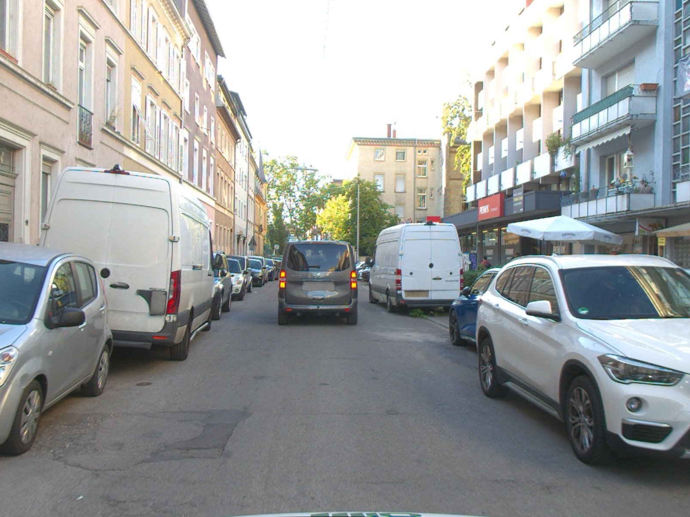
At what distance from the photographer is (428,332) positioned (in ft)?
48.0

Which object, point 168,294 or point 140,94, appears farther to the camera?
point 140,94

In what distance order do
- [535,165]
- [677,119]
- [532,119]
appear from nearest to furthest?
1. [677,119]
2. [535,165]
3. [532,119]

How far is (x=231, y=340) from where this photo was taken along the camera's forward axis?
13.0m

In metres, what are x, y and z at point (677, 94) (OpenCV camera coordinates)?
(8.79, -4.16, 18.62)

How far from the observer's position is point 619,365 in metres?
5.29

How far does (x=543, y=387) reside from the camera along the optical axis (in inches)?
261

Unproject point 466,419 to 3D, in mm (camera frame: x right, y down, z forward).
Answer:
(1220, 1544, 7046)

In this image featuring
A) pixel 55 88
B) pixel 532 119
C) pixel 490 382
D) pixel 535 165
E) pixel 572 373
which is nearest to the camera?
pixel 572 373

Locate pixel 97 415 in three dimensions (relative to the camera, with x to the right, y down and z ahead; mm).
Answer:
(-2525, 1526, 7059)

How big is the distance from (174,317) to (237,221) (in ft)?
172

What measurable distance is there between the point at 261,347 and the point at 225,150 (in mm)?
40098

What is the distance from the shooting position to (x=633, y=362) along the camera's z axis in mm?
4946

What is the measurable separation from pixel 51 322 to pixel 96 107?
14800 mm

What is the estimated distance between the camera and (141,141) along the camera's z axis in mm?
24596

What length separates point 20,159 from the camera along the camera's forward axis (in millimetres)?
14664

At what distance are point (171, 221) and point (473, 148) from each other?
201 ft

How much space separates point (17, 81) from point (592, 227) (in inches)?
666

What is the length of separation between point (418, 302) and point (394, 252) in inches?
71.3

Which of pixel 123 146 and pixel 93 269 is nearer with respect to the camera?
pixel 93 269

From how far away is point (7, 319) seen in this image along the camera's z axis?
5707mm

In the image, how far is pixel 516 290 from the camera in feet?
25.4

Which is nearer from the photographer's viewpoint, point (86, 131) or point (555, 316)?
point (555, 316)
